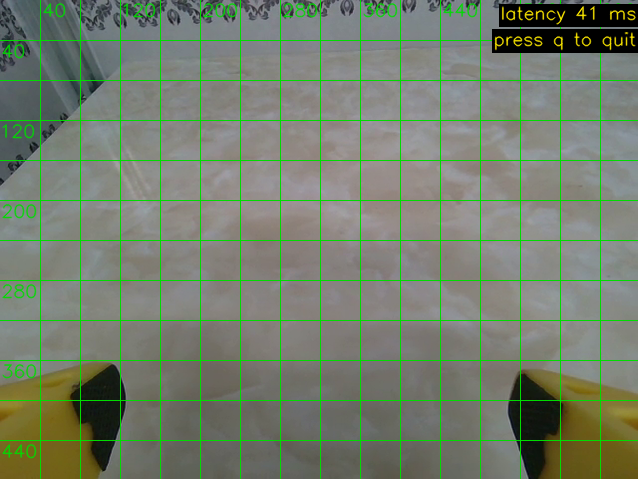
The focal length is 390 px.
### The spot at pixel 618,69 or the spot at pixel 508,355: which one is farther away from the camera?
Seen from the camera, of the spot at pixel 618,69 and the spot at pixel 508,355 the further one is the spot at pixel 618,69.

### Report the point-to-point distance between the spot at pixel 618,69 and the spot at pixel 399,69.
The segment joining the spot at pixel 618,69 and the spot at pixel 399,69 has a length of 0.188 m.

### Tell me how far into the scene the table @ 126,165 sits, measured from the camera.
In camera coordinates, the table @ 126,165 has a depth of 0.297 m.

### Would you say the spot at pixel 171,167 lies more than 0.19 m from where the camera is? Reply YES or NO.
YES.

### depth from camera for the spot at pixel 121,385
The distance between the lens and the spot at pixel 121,385 is 0.094 m.

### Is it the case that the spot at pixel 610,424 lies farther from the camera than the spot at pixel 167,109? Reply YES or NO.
NO.

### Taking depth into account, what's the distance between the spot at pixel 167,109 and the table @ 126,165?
The spot at pixel 167,109 and the table @ 126,165 sit about 0.086 m from each other.

